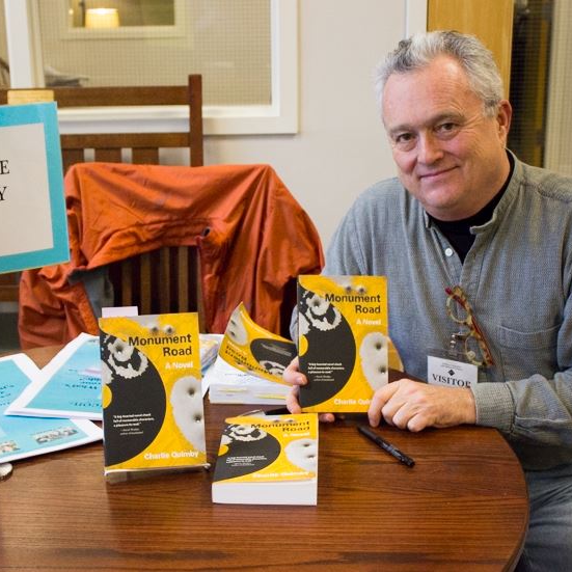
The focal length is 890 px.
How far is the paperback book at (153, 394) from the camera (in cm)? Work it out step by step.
Opposite edges: (147, 316), (156, 470)
Physical size parallel to the image plane ≈ 20.3 cm
Apparent size = √((156 − 147)² + (470 − 316)²) = 154 px
Distance from the camera = focal length × physical size ÷ apparent size = 890 × 20.3 ÷ 154 = 117.3 cm
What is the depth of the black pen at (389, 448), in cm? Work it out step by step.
Opposite edges: (357, 426), (413, 466)
Physical size parallel to the image plane ≈ 9.7 cm
Apparent size = √((413 − 357)² + (466 − 426)²) = 69 px
Distance from the camera = focal length × physical size ÷ apparent size = 890 × 9.7 ÷ 69 = 125.1 cm
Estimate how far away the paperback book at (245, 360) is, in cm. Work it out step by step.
Opposite edges: (241, 303), (240, 404)
Physical size parallel to the image plane ≈ 16.6 cm
Apparent size = √((241 − 240)² + (404 − 303)²) = 101 px
Distance from the camera = focal length × physical size ÷ apparent size = 890 × 16.6 ÷ 101 = 146.3 cm
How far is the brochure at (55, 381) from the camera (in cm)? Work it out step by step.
Opposite edges: (5, 412), (102, 413)
Physical size parallel to the image plane ≈ 16.2 cm
Apparent size = √((102 − 5)² + (413 − 412)²) = 97 px
Distance from the camera = focal length × physical size ÷ apparent size = 890 × 16.2 ÷ 97 = 148.6 cm
